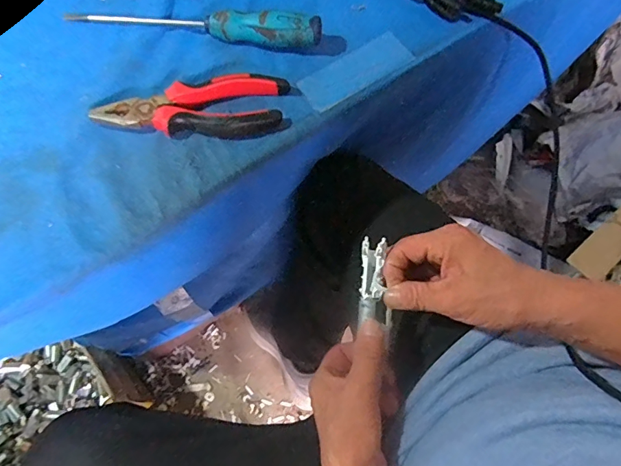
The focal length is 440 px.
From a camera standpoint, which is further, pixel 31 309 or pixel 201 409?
pixel 201 409

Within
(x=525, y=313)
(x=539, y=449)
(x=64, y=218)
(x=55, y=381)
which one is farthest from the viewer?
(x=55, y=381)

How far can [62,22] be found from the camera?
42.8 centimetres

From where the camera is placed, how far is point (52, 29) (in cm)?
42.6

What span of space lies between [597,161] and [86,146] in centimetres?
93.6

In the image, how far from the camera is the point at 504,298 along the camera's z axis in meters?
0.311

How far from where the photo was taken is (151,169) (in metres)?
0.365

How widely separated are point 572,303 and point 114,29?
18.08 inches

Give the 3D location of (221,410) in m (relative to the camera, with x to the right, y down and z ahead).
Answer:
(-0.177, 0.356, 0.882)

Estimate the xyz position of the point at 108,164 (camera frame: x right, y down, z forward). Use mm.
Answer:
(-169, -58, 366)

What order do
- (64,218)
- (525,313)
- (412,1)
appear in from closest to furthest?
(525,313), (64,218), (412,1)

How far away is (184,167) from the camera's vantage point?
1.203 feet

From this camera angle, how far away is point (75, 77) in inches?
15.80

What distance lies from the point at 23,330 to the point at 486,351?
0.384 metres

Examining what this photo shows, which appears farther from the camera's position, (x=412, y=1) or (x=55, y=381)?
(x=55, y=381)

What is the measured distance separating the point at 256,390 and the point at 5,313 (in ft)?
2.100

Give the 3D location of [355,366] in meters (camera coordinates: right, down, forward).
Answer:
(0.036, 0.106, 0.350)

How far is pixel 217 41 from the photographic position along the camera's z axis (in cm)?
41.1

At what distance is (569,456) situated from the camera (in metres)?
0.254

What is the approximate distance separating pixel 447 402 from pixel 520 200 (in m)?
0.712

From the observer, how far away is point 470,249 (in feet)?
1.071

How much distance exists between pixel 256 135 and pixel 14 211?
20.3 cm

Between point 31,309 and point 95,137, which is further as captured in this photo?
point 95,137
